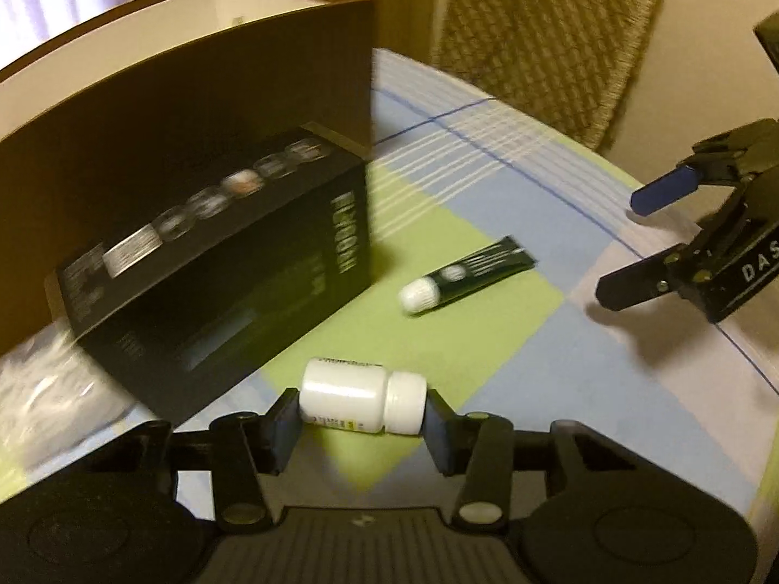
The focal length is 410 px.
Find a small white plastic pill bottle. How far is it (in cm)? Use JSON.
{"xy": [339, 394], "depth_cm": 14.2}
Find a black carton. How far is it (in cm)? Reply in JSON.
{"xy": [188, 298], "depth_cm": 12.8}
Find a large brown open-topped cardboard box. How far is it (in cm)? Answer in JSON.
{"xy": [28, 190], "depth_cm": 12.6}
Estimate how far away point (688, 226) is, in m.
0.238
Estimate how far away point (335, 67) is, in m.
0.197
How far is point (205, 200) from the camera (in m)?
0.136
